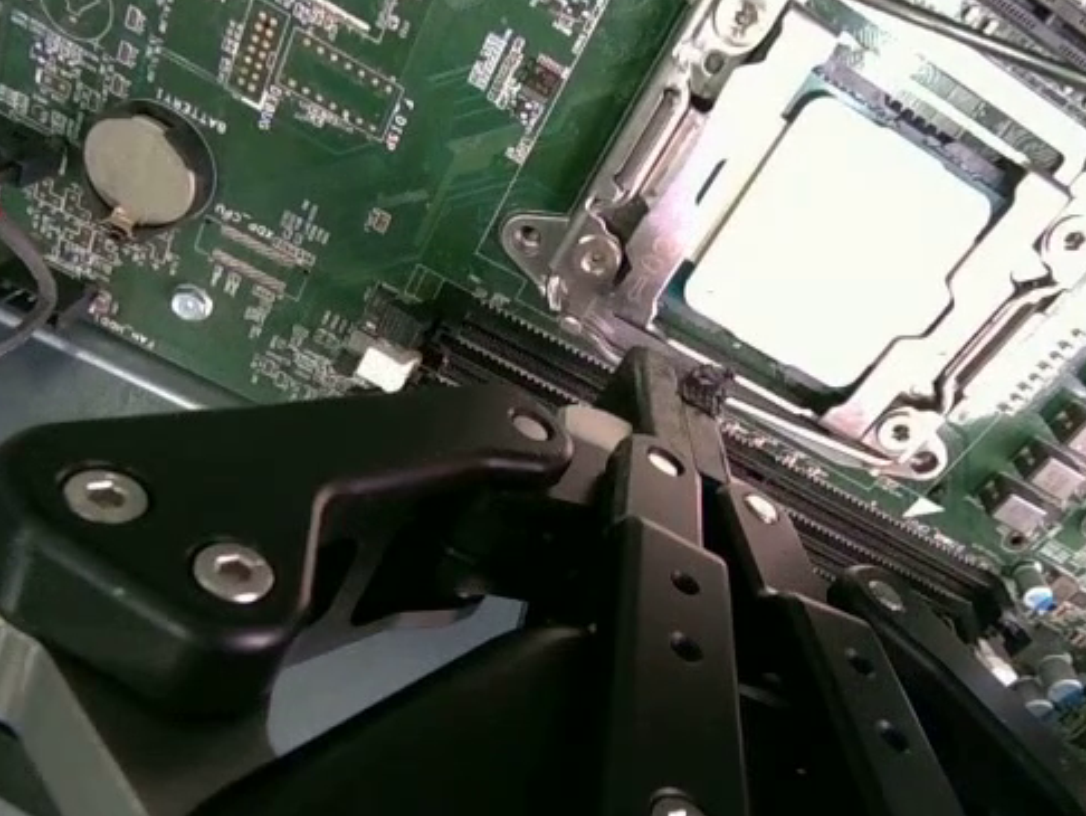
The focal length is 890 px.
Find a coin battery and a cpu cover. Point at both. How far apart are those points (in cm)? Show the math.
Coin battery: pixel (144, 164), depth ≈ 15.6 cm
Cpu cover: pixel (1044, 235), depth ≈ 15.2 cm
Difference in the image plane ≈ 15.9 cm
Depth difference = 15.6 − 15.2 = 0.4 cm
Distance = √(difference in the image plane² + depth difference²) = √(15.9² + 0.4²) = 15.9 cm
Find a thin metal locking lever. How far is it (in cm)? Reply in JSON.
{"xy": [999, 45], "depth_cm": 14.0}
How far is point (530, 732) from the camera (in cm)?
7.6
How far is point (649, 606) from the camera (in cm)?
8.5
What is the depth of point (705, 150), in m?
0.147
